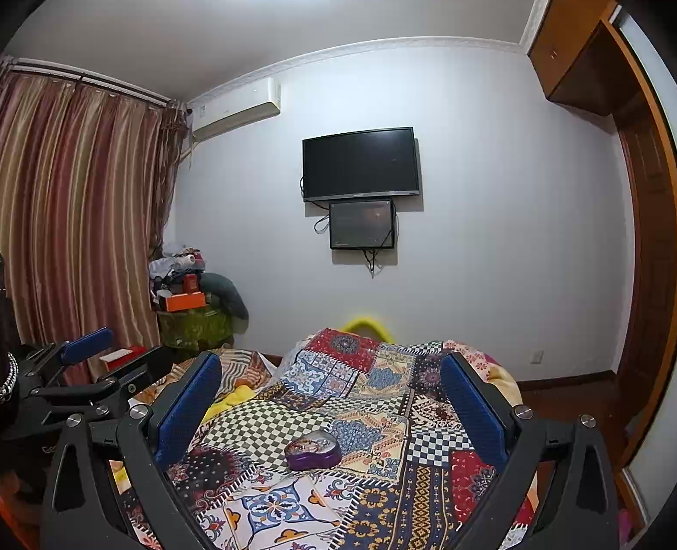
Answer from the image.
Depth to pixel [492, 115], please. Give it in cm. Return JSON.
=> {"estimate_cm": 129.8}
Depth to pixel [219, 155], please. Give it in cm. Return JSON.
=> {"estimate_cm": 190.5}
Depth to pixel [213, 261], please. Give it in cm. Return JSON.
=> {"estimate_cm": 199.3}
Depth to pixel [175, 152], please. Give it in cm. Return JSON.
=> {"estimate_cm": 192.2}
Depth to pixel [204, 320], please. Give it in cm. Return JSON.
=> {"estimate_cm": 164.3}
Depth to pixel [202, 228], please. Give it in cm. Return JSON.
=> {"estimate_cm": 200.6}
